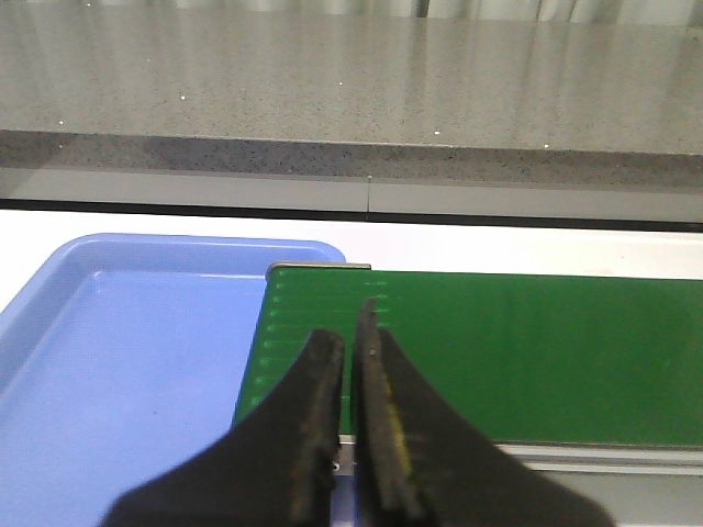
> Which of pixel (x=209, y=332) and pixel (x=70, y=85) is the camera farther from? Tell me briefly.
pixel (x=70, y=85)
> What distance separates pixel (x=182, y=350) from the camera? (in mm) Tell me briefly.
Close to 433 millimetres.
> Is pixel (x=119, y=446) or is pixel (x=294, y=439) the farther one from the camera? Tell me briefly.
Looks like pixel (x=119, y=446).
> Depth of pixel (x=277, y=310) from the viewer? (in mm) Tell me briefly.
377 millimetres, roughly.
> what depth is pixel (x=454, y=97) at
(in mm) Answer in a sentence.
The camera is 682 millimetres from pixel (x=454, y=97).
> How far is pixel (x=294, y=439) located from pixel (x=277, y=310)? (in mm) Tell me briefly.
Around 310 millimetres, point to point.
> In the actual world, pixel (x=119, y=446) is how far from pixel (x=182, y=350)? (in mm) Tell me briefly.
~90 millimetres
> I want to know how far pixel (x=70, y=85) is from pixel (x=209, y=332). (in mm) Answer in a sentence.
It comes to 425 millimetres.
